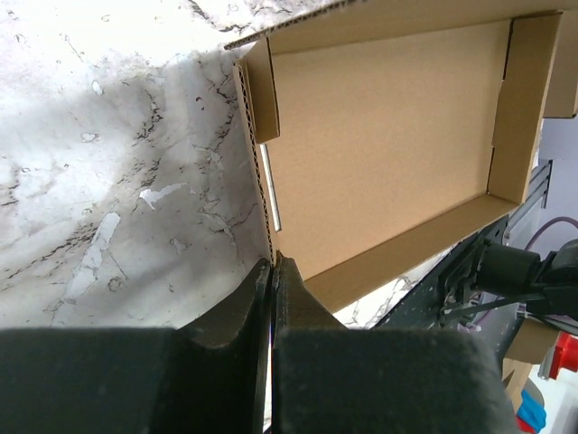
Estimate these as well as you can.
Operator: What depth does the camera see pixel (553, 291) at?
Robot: Around 35.6 cm.
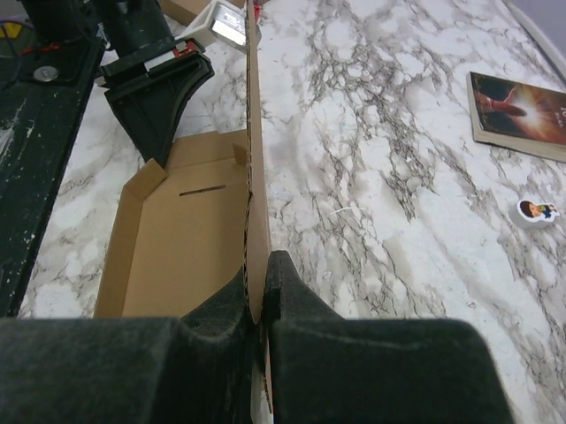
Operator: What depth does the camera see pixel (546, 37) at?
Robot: Around 62.5 cm.
